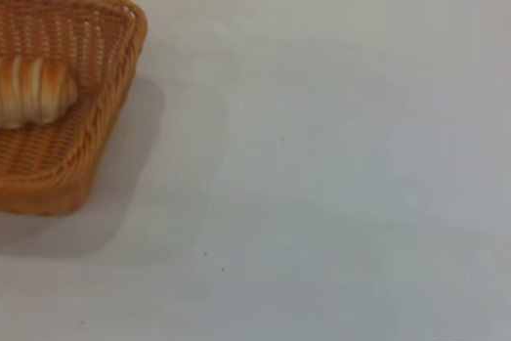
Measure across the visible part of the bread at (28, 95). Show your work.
Real size ≈ 5.1 cm
Edge pixels: (27, 59), (29, 122)
Size in pixels = √((29 − 27)² + (122 − 59)²) = 63 px
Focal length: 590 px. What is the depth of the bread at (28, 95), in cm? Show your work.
Depth = focal length × real size / size in pixels = 590 × 5.1 / 63 = 47.8 cm
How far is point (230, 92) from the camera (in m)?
0.57
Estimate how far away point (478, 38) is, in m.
0.63
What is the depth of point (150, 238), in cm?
47.9
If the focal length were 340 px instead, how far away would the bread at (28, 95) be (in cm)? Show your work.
Depth = focal length × real size / size in pixels = 340 × 5.1 / 63 = 27.5 cm
